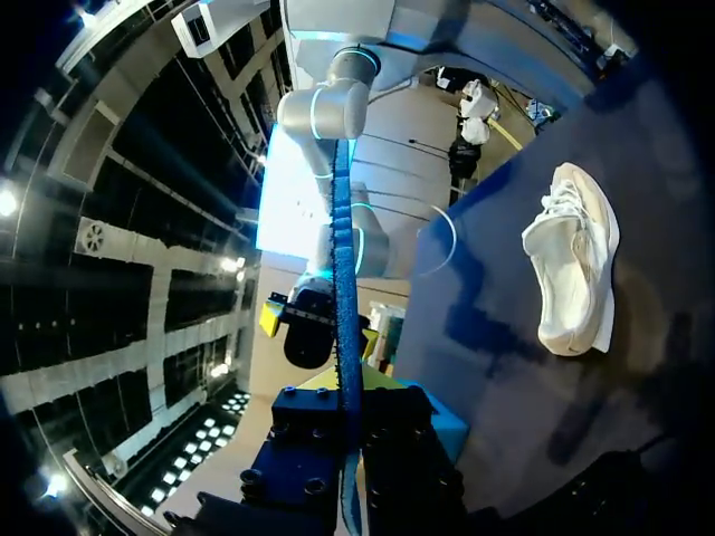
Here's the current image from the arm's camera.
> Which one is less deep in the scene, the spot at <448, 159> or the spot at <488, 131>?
spot at <488, 131>
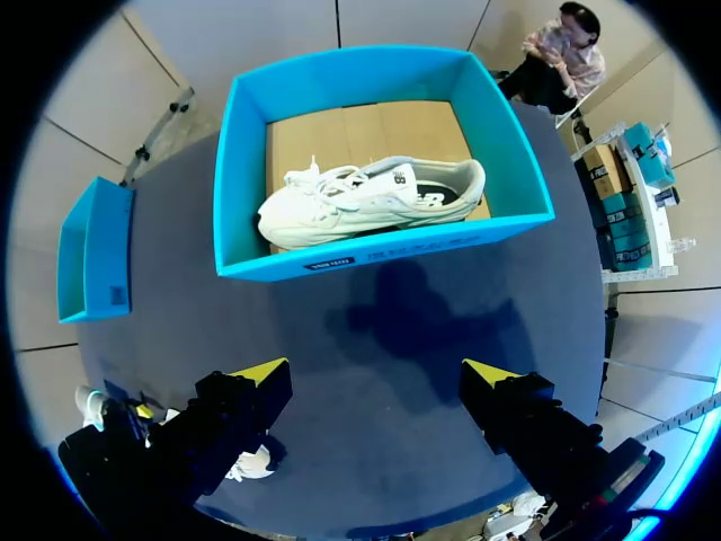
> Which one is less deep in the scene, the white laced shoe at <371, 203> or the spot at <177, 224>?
white laced shoe at <371, 203>
